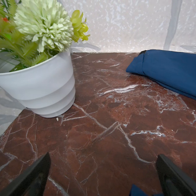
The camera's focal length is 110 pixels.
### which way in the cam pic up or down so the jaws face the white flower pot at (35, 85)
up

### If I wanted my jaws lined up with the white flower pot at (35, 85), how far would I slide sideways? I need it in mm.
95 to the left

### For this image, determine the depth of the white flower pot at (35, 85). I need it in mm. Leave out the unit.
156

